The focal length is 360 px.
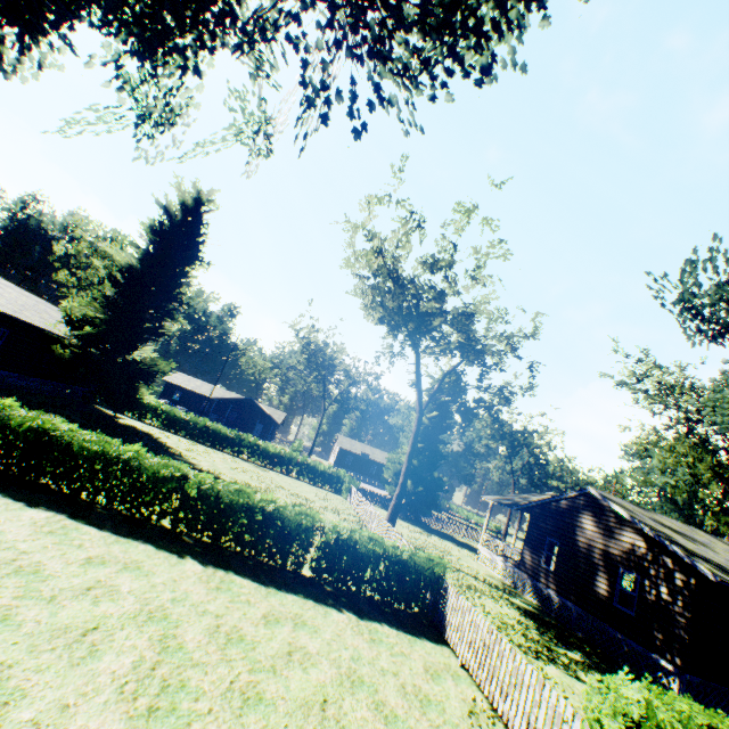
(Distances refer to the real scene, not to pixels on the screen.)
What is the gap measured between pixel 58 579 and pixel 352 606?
23.7ft

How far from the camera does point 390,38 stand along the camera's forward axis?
6.46 metres

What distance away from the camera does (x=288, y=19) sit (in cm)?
986

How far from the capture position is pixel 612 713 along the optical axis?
18.3 feet

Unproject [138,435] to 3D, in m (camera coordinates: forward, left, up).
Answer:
(25.39, 15.75, -4.96)

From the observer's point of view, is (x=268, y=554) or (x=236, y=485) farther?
(x=236, y=485)

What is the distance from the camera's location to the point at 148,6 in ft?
28.7

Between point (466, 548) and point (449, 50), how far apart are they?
33.4m

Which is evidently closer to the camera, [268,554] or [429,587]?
[268,554]

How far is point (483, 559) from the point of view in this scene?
27219mm

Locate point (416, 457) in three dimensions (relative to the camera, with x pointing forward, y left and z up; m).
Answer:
(37.31, -5.31, -9.50)

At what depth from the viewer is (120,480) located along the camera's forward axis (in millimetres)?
10531

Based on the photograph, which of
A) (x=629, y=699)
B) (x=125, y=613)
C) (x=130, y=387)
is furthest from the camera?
(x=130, y=387)

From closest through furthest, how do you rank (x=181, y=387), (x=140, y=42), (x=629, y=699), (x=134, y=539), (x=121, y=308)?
(x=629, y=699) < (x=134, y=539) < (x=140, y=42) < (x=121, y=308) < (x=181, y=387)

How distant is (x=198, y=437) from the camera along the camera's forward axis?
113 feet

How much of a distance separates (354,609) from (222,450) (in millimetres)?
28055

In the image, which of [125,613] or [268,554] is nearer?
[125,613]

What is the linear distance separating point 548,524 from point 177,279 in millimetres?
31892

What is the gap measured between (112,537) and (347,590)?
6893 millimetres

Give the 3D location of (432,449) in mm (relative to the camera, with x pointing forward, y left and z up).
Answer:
(37375, -6949, -8701)

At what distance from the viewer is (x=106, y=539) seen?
354 inches

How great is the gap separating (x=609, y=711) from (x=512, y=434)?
58004mm

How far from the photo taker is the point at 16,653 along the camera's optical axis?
4926mm
